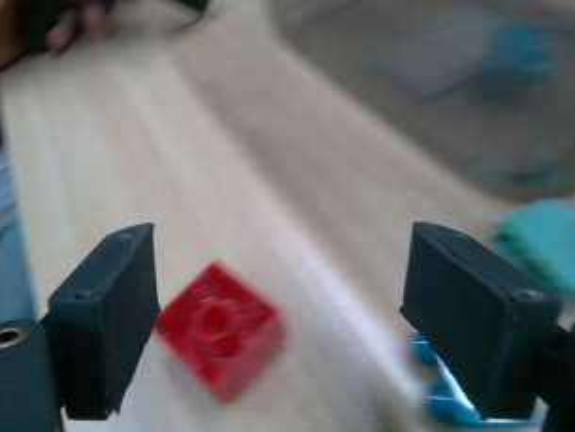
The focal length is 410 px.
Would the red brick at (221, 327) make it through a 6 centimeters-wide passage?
yes
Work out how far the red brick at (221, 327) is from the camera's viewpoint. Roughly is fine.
14 centimeters
